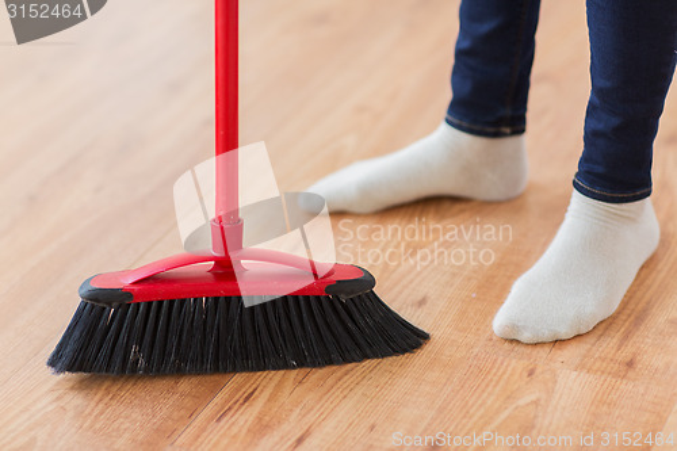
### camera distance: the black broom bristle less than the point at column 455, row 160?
yep

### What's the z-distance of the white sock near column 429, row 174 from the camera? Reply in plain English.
From the look of it, the white sock near column 429, row 174 is 1.58 m from the camera.

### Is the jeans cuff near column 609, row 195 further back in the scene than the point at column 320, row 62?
nope

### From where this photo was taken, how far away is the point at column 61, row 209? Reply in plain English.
In this image, the depth of the point at column 61, row 209 is roughly 1.58 m.

